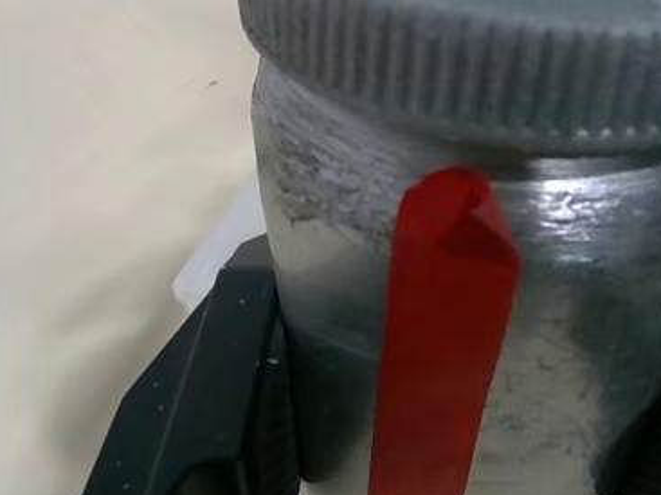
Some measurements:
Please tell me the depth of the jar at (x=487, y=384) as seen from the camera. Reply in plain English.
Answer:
In camera coordinates, the jar at (x=487, y=384) has a depth of 5.9 centimetres.
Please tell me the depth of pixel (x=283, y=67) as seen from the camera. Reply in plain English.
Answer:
In camera coordinates, pixel (x=283, y=67) has a depth of 5.7 centimetres.
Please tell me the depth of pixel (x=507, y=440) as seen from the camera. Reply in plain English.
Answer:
In camera coordinates, pixel (x=507, y=440) has a depth of 6.3 centimetres.
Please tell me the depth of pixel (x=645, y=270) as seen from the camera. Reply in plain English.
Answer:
In camera coordinates, pixel (x=645, y=270) has a depth of 5.6 centimetres.
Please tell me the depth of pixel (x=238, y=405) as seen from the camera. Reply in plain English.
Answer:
In camera coordinates, pixel (x=238, y=405) has a depth of 6.3 centimetres.
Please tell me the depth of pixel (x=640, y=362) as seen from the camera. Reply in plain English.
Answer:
In camera coordinates, pixel (x=640, y=362) has a depth of 6.1 centimetres.
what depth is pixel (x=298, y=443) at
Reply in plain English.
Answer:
Measured from the camera, pixel (x=298, y=443) is 7.9 centimetres away.
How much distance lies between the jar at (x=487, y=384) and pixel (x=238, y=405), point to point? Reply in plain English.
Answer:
As the crow flies, the jar at (x=487, y=384) to pixel (x=238, y=405) is 2.1 centimetres.
